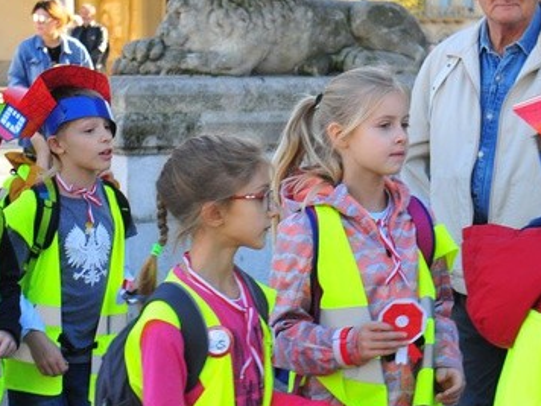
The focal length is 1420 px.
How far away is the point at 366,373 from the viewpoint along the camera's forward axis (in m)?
3.55

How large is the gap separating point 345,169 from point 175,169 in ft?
1.81

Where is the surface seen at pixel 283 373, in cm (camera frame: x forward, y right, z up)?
(501, 5, -60)

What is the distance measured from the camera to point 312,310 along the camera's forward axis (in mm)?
3613

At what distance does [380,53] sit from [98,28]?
9.28m

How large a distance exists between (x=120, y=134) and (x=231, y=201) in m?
3.89

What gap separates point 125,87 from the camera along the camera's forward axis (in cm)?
723

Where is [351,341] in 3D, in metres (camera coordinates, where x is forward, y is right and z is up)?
(3.41, 0.20, -0.33)

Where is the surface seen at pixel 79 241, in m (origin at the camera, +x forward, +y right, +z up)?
(4.60, -0.62, -0.12)

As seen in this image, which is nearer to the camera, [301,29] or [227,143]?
[227,143]

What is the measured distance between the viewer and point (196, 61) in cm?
748

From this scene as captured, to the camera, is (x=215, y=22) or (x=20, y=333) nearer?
(x=20, y=333)

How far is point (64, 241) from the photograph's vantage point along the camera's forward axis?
4.58 meters

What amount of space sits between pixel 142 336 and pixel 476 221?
5.12 feet

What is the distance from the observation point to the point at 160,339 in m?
3.09

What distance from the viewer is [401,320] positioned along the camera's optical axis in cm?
335

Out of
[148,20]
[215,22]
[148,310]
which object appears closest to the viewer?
[148,310]

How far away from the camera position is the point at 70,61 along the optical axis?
9516 mm

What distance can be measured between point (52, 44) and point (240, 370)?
652 cm

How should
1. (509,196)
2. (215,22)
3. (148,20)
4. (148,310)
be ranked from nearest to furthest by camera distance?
(148,310)
(509,196)
(215,22)
(148,20)

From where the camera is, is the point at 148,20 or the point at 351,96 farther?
the point at 148,20

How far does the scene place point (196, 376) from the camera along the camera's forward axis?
10.4 ft

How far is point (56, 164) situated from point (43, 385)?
73cm
